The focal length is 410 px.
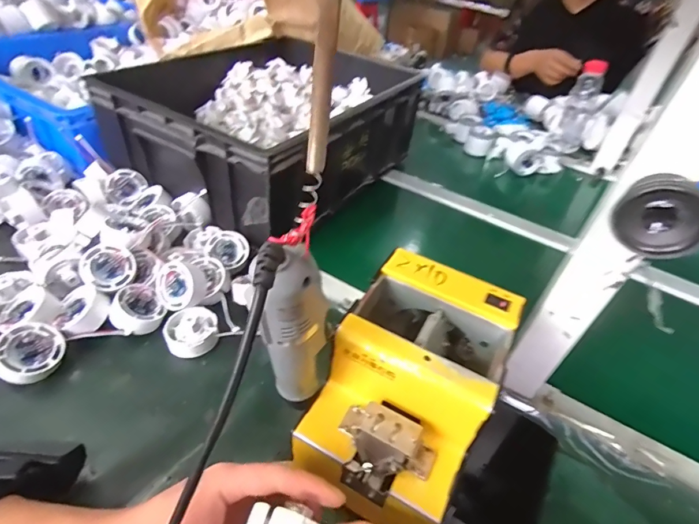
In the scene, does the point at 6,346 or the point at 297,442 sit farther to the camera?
the point at 6,346

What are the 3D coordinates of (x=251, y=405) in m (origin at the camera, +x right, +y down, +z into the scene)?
(-0.100, 0.146, 0.416)

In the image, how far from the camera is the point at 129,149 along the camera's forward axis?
23.93 inches

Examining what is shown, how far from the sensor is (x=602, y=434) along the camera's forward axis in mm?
409

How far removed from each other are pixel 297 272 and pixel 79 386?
34.1 cm

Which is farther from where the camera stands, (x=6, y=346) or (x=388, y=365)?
(x=6, y=346)

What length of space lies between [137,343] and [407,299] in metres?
0.308

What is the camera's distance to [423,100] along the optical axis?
1101 mm

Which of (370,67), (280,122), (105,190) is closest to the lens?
(105,190)

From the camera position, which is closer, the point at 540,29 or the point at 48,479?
the point at 48,479

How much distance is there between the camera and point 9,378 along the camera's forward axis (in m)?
0.384

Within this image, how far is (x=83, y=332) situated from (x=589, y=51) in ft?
5.235

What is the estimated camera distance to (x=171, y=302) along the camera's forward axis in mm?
465

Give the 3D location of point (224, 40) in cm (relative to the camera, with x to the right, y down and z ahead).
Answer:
(-26.2, -46.7, 85.9)

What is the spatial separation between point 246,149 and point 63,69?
65.6cm

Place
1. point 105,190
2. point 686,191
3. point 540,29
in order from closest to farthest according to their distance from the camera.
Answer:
point 686,191
point 105,190
point 540,29

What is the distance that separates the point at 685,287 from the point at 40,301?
897 mm

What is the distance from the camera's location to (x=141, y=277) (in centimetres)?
49.0

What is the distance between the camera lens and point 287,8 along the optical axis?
88.7 centimetres

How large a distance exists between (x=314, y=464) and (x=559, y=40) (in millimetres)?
1539

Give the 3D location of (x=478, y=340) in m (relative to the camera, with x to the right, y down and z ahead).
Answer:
(0.112, 0.069, 0.355)

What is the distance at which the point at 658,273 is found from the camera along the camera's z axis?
676 millimetres

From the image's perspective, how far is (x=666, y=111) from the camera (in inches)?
10.18
